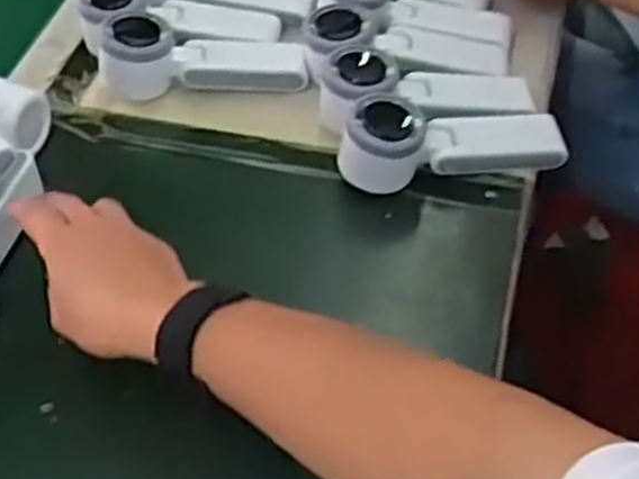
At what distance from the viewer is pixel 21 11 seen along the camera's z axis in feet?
3.49

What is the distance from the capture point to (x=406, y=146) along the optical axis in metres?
0.62

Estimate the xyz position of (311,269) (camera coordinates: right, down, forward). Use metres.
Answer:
(-0.006, 0.021, 0.635)

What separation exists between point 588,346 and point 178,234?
2.137ft

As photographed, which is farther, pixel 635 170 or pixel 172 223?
pixel 635 170

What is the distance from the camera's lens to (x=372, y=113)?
658mm

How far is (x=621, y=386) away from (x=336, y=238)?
60.5 centimetres

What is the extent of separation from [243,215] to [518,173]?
8.12 inches

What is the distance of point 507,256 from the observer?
0.61 meters

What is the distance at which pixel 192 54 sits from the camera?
73.1cm

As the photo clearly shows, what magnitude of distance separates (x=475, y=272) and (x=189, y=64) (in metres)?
0.29

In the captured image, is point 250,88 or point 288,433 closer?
point 288,433

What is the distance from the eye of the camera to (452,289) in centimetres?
60.8

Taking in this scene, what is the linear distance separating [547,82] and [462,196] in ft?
0.45

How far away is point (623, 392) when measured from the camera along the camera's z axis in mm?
1100

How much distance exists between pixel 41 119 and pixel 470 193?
33.4cm

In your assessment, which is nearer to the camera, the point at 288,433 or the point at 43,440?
the point at 288,433

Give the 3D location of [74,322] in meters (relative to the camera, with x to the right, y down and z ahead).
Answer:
(-0.144, 0.049, 0.534)

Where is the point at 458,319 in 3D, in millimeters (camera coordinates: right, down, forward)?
(92, 53, 592)

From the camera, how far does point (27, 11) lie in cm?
107.0

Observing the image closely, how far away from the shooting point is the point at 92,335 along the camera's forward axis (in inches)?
20.92

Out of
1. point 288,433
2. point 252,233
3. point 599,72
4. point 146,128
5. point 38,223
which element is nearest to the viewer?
point 288,433

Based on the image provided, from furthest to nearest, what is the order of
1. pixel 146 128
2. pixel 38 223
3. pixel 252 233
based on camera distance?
pixel 146 128, pixel 252 233, pixel 38 223
